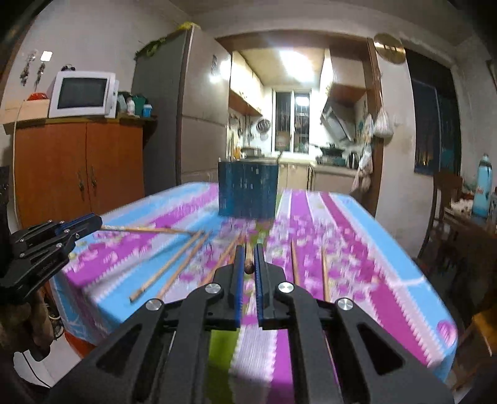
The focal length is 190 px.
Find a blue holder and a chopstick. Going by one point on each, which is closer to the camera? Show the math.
Blue holder: at (247, 185), depth ≈ 43.5 cm
Chopstick: at (194, 239), depth ≈ 34.9 cm
Comparison: 34.9 < 43.5
Closer to the camera: chopstick
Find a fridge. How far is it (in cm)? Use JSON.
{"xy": [183, 80], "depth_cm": 90.0}
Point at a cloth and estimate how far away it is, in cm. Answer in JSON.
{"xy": [370, 269], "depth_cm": 24.9}
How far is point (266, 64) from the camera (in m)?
2.350
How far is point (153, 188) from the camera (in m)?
1.151
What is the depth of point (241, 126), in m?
3.381
